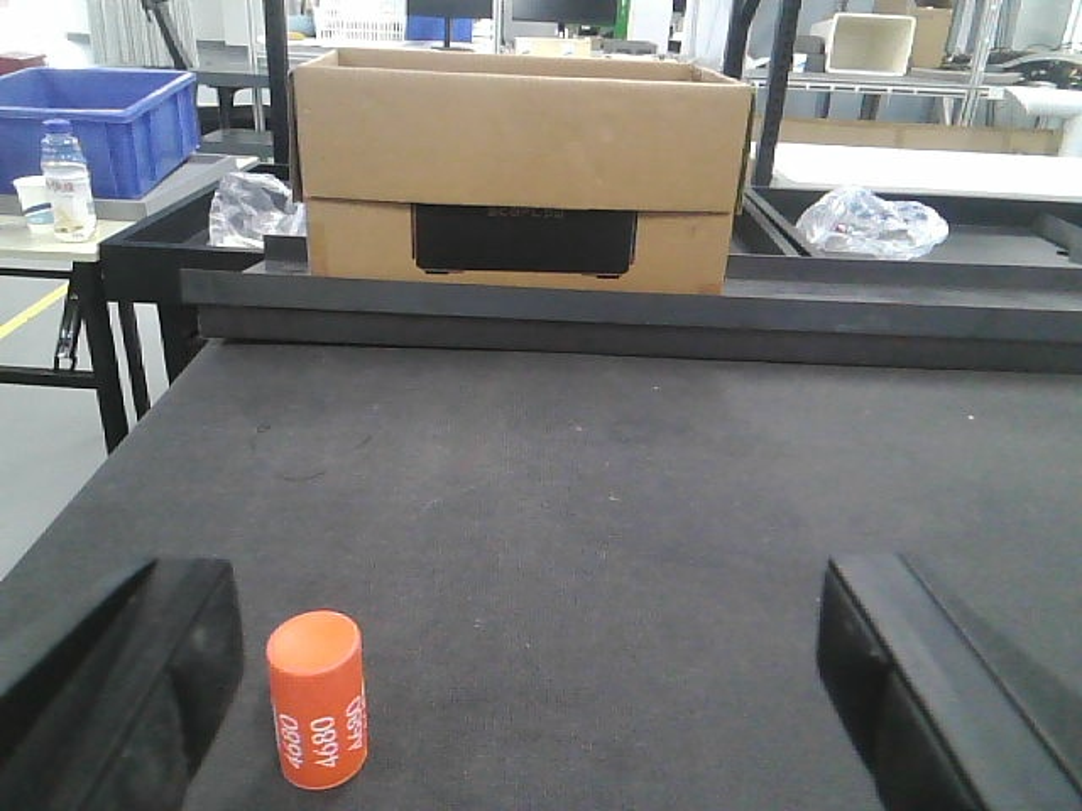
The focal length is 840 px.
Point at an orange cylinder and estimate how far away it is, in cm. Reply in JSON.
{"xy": [318, 696], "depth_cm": 40.4}
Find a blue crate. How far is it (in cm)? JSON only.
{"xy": [93, 120], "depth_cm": 140.3}
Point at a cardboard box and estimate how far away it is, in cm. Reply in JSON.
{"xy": [521, 169], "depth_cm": 86.5}
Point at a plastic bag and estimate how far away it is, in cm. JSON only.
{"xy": [869, 222], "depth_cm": 163.1}
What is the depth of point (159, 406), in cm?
81.2
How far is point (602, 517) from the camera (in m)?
0.658
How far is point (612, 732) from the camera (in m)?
0.471
